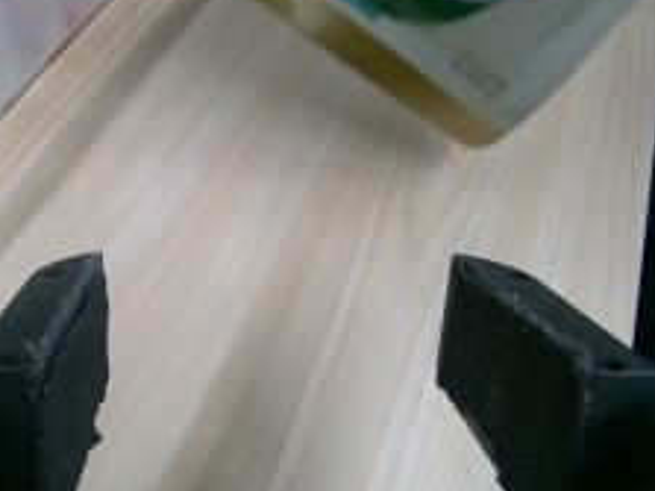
Input: Tell me if the point at (342, 351) is nearer to the camera than 36 cm. True or false?
Output: true
Input: Need depth of the point at (136, 16) from the camera.
Output: Depth: 22.7 cm.
Input: How far away from the viewer does the point at (57, 483) sit?
Output: Somewhere near 7.0 cm.
Input: Given 10 cm, is the point at (233, 260) nearer the camera than that? True or false?
Output: false
